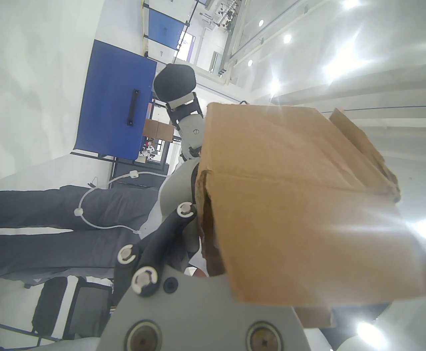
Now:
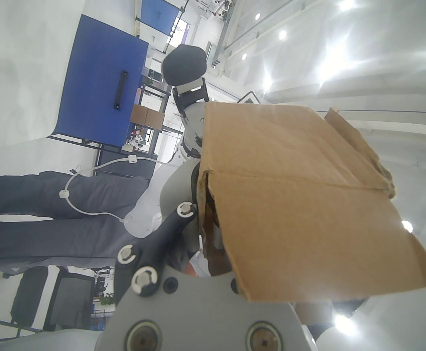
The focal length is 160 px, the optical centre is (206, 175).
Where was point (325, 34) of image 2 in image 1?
[331, 34]
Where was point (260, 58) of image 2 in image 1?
[266, 63]
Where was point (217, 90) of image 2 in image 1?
[224, 97]
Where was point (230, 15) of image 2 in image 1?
[234, 24]
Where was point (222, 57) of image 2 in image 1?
[228, 66]
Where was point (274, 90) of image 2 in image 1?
[282, 93]
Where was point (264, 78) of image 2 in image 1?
[271, 82]
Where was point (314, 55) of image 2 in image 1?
[320, 56]
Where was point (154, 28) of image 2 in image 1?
[161, 43]
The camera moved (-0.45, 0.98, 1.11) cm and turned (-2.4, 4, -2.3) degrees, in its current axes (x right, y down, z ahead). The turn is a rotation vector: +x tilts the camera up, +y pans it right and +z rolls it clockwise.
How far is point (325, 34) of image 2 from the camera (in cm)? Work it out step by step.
In image 1: (331, 34)
Lens distortion: too large to triangulate
Depth by eye ≈ 373.0 cm
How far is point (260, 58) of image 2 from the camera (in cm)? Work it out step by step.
In image 1: (266, 63)
Lens distortion: too large to triangulate
Depth by eye ≈ 536.6 cm
